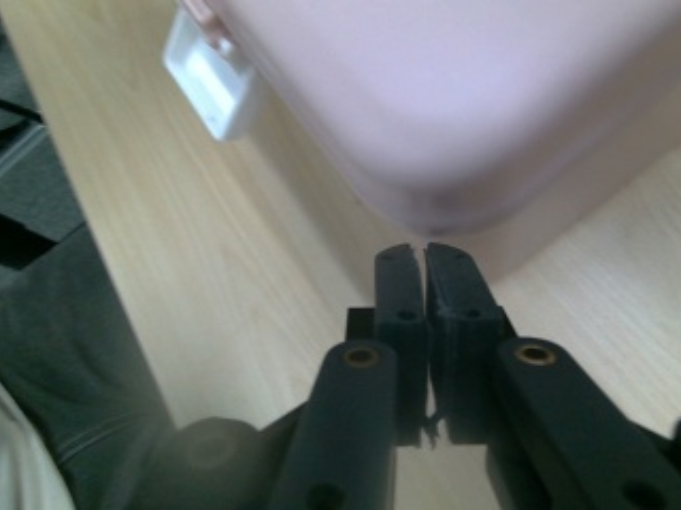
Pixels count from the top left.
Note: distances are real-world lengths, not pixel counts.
Prompt: distance from the spot at (69, 251) to the spot at (288, 292)?
Response: 255 mm

Prompt: Estimate the camera's range to the spot at (635, 343).
Response: 193 mm

Prompt: Tell me which of the spot at (288, 292) and the spot at (143, 449) is more distant from the lens.
Response: the spot at (143, 449)

Prompt: Along the viewing direction, how far away is the spot at (75, 440)?
Response: 368 mm

Prompt: Tell me how far into the scene the spot at (69, 251) sits, measured from the camera.
Response: 409 mm

Prompt: Guess how far the spot at (626, 372) is from the lens.
Response: 192 mm

